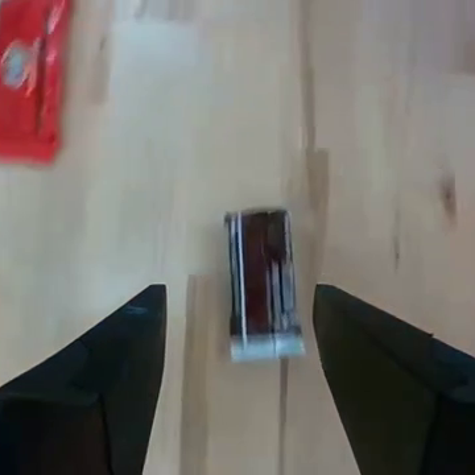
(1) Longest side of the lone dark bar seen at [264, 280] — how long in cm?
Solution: 6.7
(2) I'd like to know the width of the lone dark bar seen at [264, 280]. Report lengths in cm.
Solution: 3.0
